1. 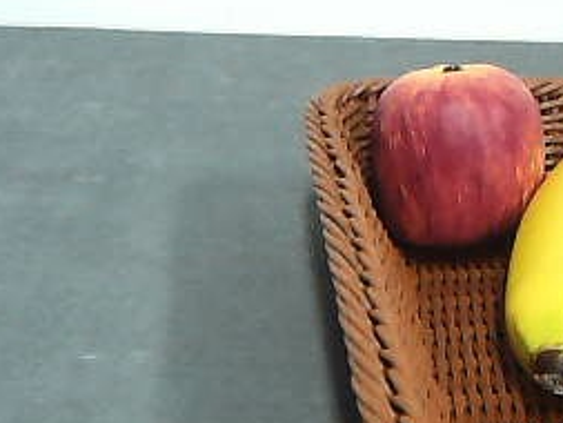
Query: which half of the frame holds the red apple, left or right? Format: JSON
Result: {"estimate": "right"}
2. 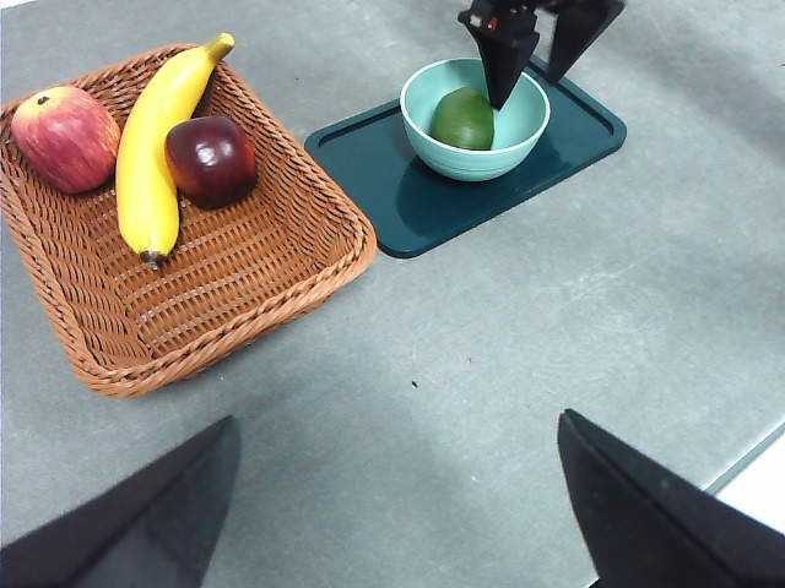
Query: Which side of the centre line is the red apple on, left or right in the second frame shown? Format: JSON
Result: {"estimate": "left"}
